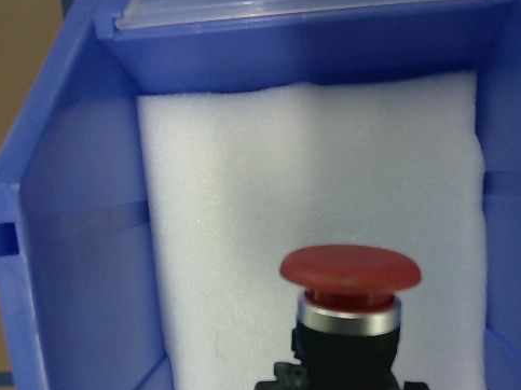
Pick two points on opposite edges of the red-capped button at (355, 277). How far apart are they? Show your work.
Real span ≈ 3.9 cm
Opposite edges: (280, 272), (419, 282)
Apparent span = √((419 − 280)² + (282 − 272)²) = 139 px
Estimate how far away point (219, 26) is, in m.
0.212
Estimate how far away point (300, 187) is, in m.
0.255
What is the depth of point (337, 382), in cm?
13.0
